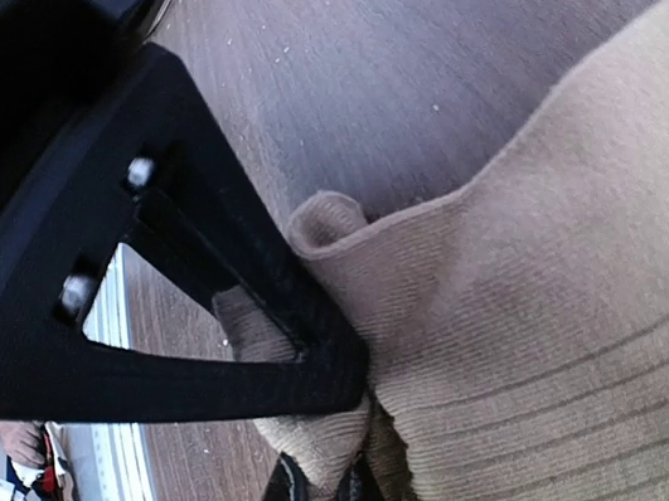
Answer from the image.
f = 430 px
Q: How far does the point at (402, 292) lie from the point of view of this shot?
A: approx. 9.5 cm
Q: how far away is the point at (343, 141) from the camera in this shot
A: approx. 11.8 cm
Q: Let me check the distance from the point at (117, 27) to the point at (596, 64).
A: approx. 8.0 cm
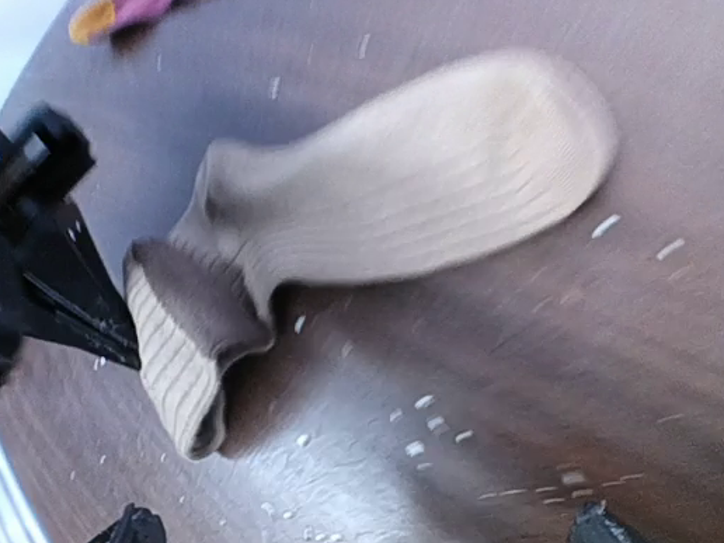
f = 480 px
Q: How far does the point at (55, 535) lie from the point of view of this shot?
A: approx. 20.7 cm
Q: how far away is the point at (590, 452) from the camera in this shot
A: approx. 11.8 cm
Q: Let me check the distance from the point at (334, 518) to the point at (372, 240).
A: approx. 9.7 cm
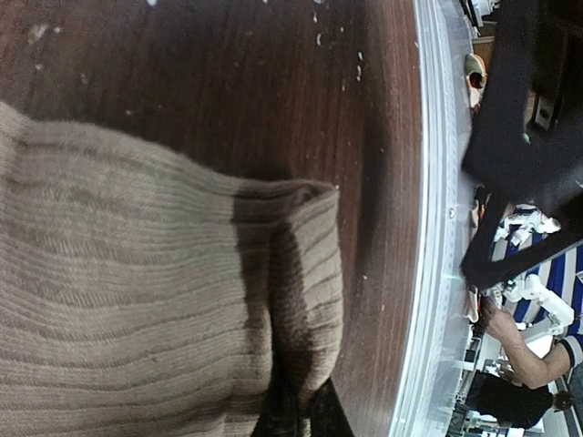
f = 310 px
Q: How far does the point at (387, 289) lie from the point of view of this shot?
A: approx. 16.5 cm
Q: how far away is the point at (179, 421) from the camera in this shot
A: approx. 6.2 cm
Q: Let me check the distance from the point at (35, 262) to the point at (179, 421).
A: approx. 5.0 cm
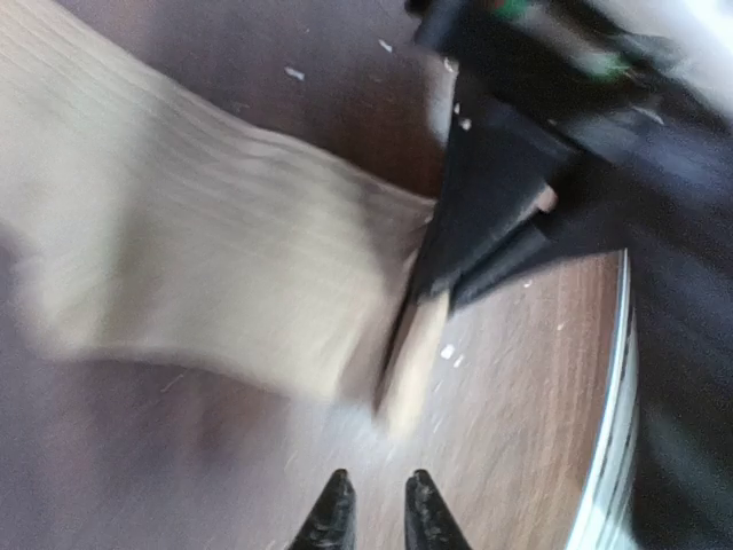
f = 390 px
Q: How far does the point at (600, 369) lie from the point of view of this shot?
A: approx. 19.8 cm
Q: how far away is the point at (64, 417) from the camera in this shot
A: approx. 10.1 cm
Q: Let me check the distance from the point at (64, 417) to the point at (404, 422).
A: approx. 13.3 cm
